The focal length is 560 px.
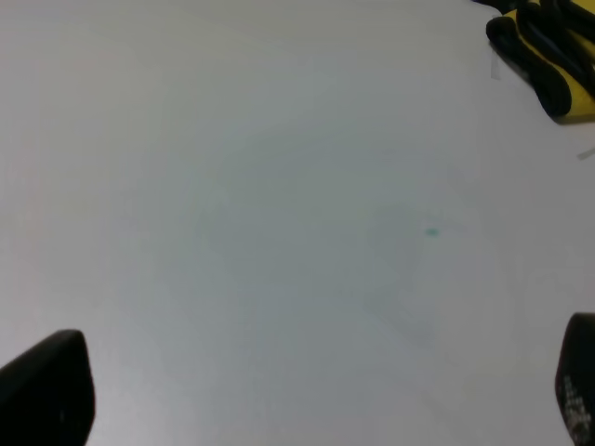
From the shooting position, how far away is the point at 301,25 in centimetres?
54.1

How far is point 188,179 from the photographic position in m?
0.427

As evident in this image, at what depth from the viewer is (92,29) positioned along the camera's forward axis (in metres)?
0.545

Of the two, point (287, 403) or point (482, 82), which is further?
point (482, 82)

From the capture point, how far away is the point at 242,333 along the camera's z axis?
34.7cm

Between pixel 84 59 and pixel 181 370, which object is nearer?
pixel 181 370

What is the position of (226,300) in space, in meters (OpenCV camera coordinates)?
(-0.045, 0.052, 0.362)

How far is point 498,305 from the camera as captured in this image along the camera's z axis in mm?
355

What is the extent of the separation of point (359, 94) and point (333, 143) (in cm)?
6.4

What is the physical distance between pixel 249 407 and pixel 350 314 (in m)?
0.083

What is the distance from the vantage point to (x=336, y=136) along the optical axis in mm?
454

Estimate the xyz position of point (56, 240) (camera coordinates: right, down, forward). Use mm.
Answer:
(-166, 15, 395)

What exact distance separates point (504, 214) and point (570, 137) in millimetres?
103

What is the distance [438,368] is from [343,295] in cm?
7.2

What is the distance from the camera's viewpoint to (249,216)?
404 millimetres

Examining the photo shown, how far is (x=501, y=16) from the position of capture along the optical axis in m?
0.508

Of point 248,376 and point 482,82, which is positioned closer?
point 248,376
